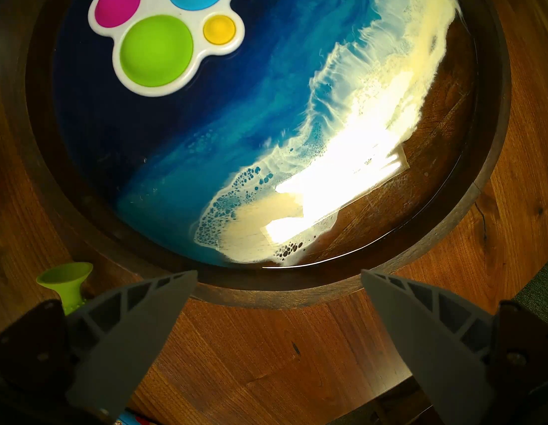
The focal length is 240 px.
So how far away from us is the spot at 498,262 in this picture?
25.5 cm.
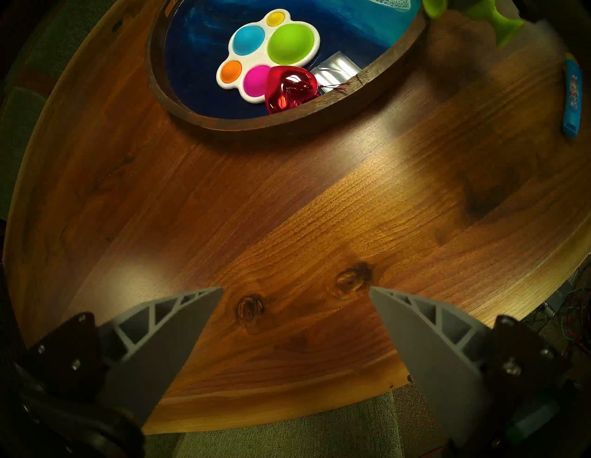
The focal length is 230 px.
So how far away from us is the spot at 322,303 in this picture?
27.0 cm.
